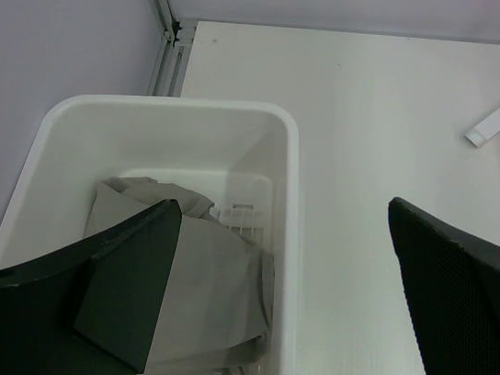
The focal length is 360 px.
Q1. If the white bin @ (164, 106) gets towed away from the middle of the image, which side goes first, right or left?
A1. left

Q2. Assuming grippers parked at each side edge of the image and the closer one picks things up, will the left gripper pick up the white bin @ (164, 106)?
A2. yes

